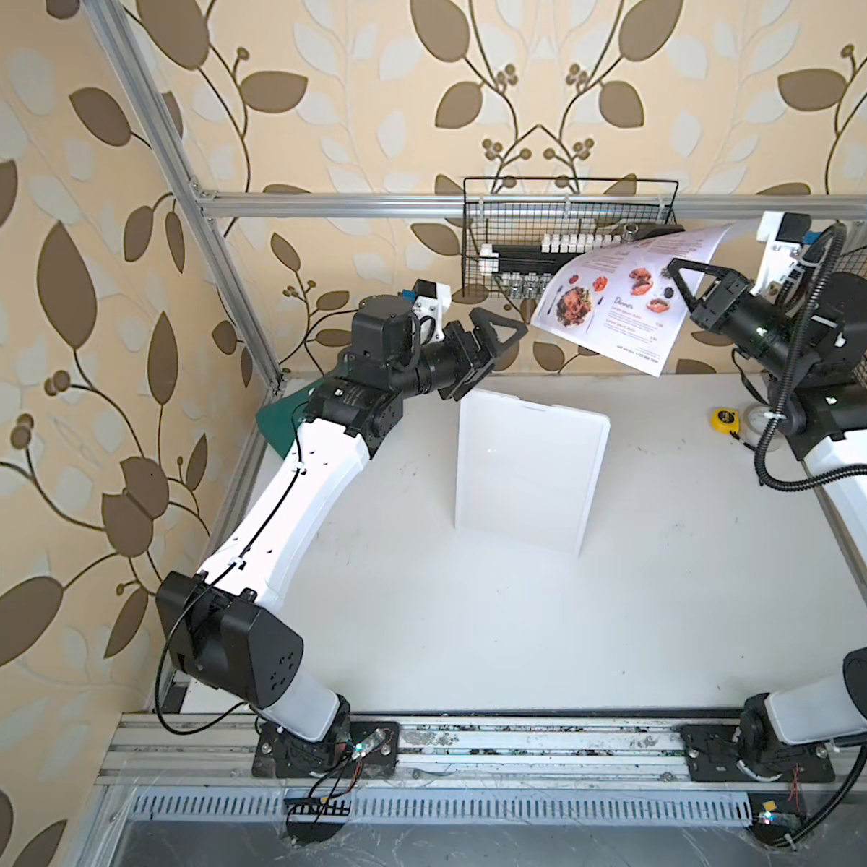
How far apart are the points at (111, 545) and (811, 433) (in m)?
0.904
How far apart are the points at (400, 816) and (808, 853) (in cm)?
53.1
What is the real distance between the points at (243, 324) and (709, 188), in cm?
94.7
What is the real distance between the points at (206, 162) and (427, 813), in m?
1.062
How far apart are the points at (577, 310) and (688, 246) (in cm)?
15.6
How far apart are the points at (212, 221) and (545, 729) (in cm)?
102.8
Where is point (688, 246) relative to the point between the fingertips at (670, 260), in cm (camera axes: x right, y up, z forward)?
2.2, 1.6, -0.1
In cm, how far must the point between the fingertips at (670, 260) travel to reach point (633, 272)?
5.0
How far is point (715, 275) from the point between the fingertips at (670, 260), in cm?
6.4
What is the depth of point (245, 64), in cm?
78.9
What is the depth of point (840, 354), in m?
0.506
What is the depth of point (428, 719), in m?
0.788
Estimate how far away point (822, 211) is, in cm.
92.5
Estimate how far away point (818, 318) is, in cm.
50.0
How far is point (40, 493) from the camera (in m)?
0.644
